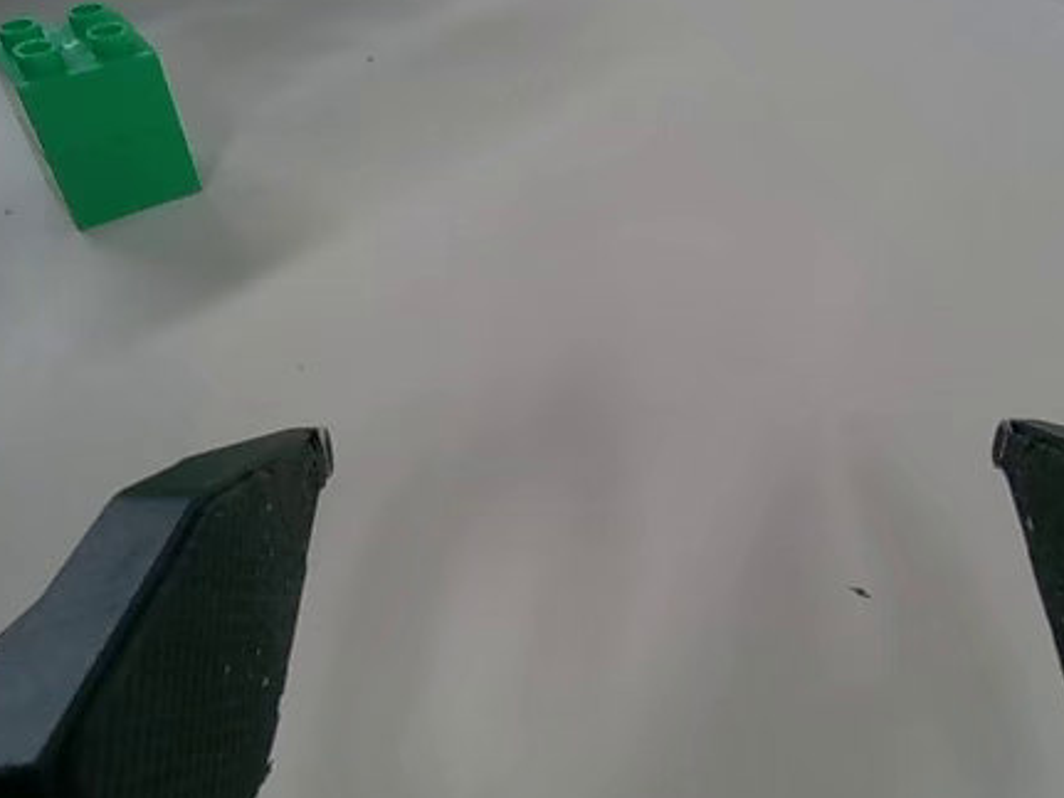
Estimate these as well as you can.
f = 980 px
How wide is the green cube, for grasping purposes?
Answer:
35 mm
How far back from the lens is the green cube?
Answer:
237 mm
